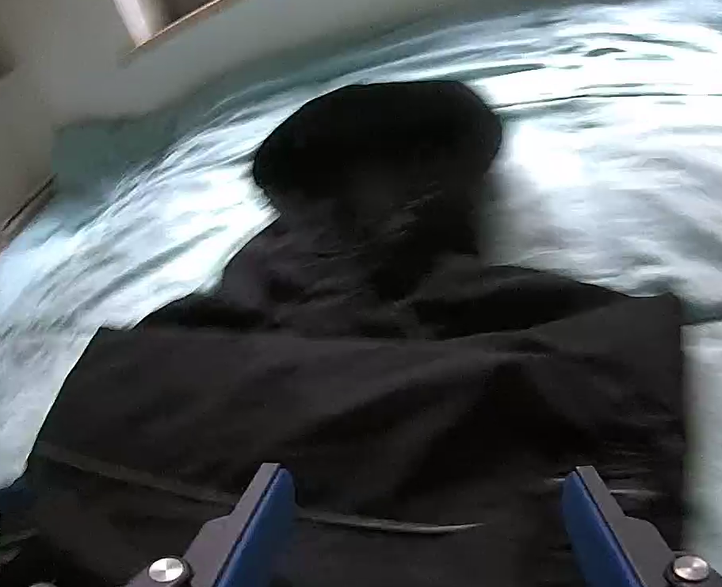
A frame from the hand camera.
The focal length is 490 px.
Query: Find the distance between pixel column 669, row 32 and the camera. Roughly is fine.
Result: Pixel column 669, row 32 sits 0.53m from the camera.
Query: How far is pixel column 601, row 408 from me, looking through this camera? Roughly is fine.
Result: The distance between the camera and pixel column 601, row 408 comes out to 0.21m.
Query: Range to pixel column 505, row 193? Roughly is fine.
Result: The depth of pixel column 505, row 193 is 0.42m.
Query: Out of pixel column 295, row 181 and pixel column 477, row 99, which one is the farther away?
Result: Of pixel column 295, row 181 and pixel column 477, row 99, the more distant from the viewpoint is pixel column 295, row 181.
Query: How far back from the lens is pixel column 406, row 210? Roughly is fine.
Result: Relative to the camera, pixel column 406, row 210 sits at a depth of 0.37m.
